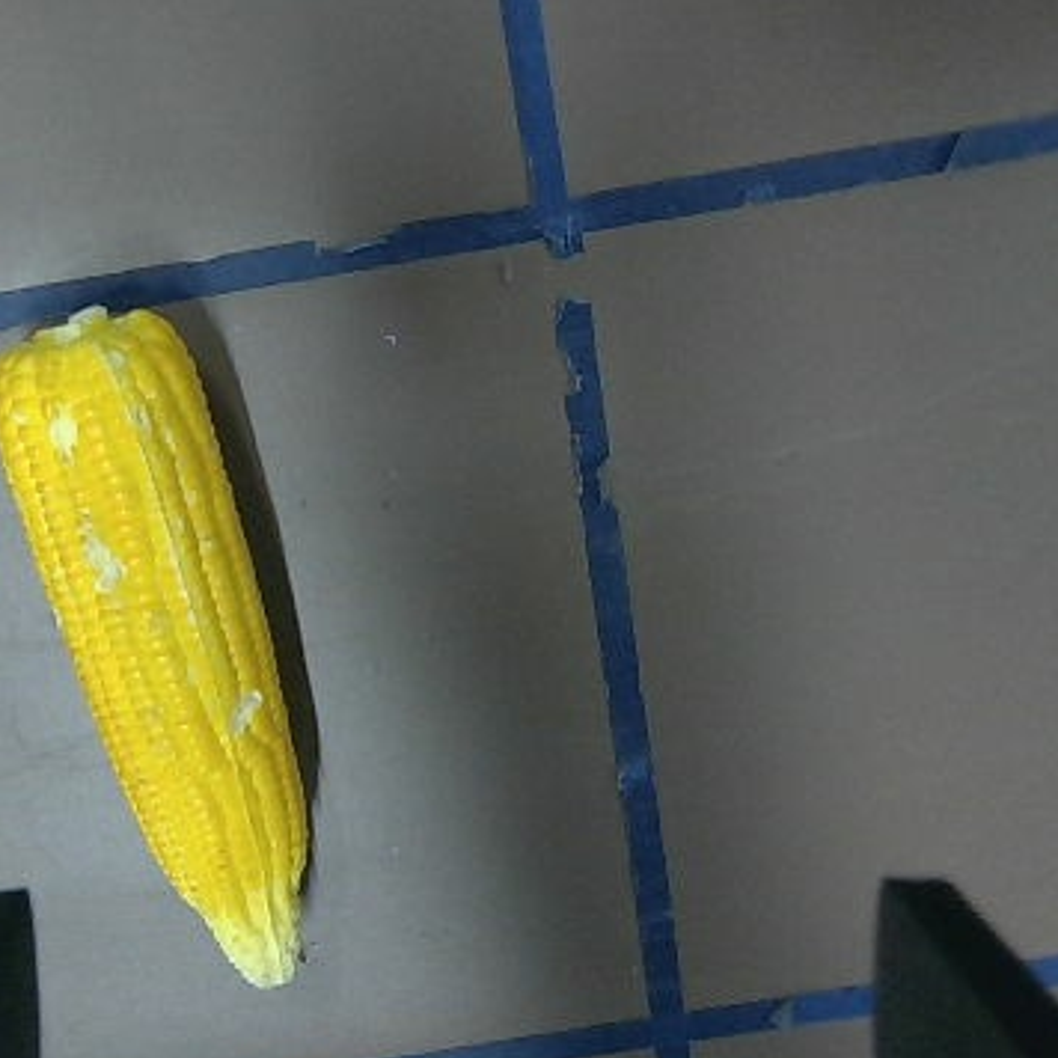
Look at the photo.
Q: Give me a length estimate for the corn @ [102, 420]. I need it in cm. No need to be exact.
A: About 18cm
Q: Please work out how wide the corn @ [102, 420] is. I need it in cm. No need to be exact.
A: About 5cm
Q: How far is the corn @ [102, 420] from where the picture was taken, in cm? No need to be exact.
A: About 32cm
